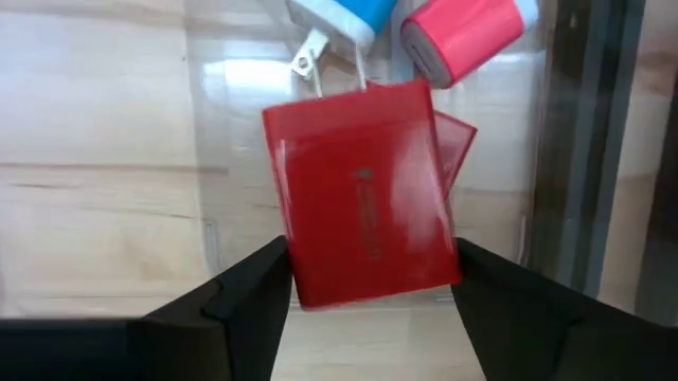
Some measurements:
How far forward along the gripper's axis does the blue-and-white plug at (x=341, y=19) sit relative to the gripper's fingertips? 0.6 inches
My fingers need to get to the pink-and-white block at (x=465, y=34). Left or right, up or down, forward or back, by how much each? 1.1 inches to the right, 2.5 inches up and 0.8 inches forward
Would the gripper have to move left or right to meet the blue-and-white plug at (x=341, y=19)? left
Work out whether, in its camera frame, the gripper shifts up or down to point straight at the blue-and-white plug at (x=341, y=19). up
